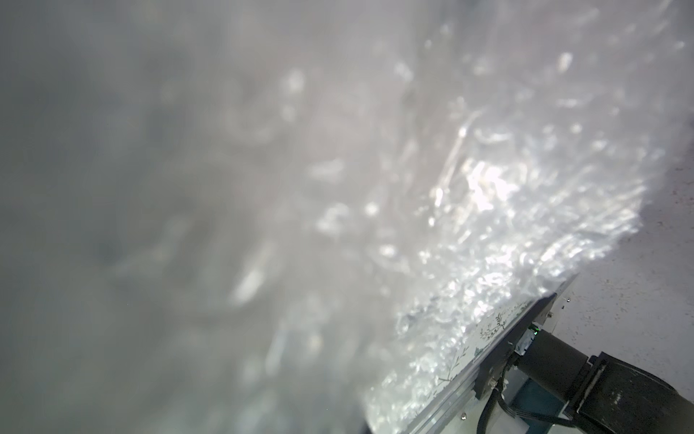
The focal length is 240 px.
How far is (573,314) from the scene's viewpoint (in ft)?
1.778

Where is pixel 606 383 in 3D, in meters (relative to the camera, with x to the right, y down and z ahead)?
(0.316, 0.183, 0.282)

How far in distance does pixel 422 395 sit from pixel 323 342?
0.127 meters

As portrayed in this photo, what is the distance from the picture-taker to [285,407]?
0.081 m

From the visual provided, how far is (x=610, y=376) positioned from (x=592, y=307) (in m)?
0.320

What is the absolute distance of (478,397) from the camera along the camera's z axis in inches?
12.20

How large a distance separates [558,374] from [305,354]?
15.19 inches

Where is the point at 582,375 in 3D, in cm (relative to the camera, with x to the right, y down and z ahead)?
(29.6, 18.0, 29.0)

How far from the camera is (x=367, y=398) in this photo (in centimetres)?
12.1

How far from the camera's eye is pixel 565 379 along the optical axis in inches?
11.55

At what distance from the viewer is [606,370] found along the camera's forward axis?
0.944ft

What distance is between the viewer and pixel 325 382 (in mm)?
87

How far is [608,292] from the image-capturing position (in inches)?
19.36

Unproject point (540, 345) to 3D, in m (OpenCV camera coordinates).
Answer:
(0.268, 0.160, 0.316)

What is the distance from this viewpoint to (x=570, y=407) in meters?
0.283
